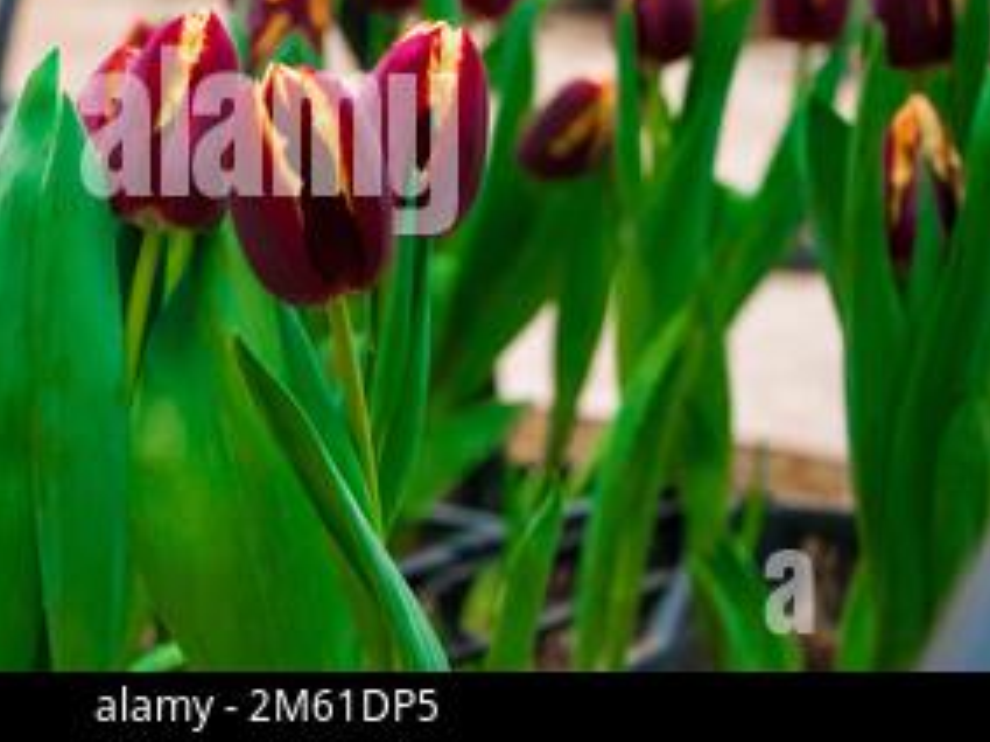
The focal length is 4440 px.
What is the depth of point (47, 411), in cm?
106.4
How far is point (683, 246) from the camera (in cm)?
141.9
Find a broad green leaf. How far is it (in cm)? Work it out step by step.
Pixel: (26, 421)
Edges: (19, 666), (54, 57)
Apparent size = sqrt((54 - 19)^2 + (666 - 57)^2) = 610 px
True size ≈ 14.8 cm
Distance from the camera = focal length * true size / apparent size = 4440 * 14.8 / 610 = 107.7 cm
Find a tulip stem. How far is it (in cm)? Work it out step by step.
Pixel: (355, 397)
Edges: (337, 299), (379, 523)
Apparent size = sqrt((379 - 337)^2 + (523 - 299)^2) = 228 px
True size ≈ 5.5 cm
Distance from the camera = focal length * true size / apparent size = 4440 * 5.5 / 228 = 107.1 cm
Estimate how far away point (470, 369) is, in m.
1.569
